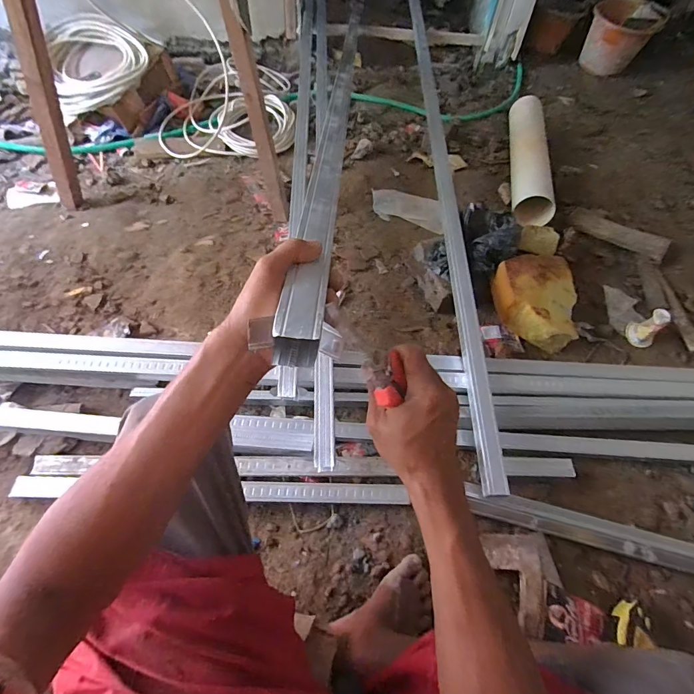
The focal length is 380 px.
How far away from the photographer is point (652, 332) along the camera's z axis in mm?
912

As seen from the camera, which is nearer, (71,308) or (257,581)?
(257,581)

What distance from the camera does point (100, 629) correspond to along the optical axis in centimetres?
34.4

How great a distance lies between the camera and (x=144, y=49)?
50.60 inches

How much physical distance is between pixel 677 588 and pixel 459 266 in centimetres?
70.8

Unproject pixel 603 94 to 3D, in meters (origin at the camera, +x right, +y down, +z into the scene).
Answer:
(1.055, -1.036, 1.580)

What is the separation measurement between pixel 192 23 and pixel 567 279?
182.3 centimetres

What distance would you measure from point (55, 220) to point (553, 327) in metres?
1.352

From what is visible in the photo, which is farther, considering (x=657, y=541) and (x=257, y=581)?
(x=657, y=541)

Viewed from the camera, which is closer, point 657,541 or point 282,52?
point 657,541

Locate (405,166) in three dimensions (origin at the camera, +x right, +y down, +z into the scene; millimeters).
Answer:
(193, -596, 1273)

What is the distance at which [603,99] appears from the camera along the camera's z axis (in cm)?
158.6

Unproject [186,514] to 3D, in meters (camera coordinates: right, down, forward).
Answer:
(-0.162, 0.169, 0.387)

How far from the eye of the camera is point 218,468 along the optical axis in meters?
0.427

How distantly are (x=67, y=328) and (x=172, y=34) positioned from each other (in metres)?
1.430

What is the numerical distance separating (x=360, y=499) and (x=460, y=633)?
1.444 feet

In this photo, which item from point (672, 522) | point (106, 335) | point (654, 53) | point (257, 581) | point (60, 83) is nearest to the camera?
point (257, 581)

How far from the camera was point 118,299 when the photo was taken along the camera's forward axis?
3.105 ft

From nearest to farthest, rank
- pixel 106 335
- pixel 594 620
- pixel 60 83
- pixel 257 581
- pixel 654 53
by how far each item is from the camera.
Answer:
pixel 257 581
pixel 594 620
pixel 106 335
pixel 60 83
pixel 654 53

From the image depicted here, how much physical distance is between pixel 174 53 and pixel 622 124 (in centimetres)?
165.0

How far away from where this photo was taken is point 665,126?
1.401 metres

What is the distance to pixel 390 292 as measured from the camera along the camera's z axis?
39.71 inches

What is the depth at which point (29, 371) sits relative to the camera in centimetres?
83.3
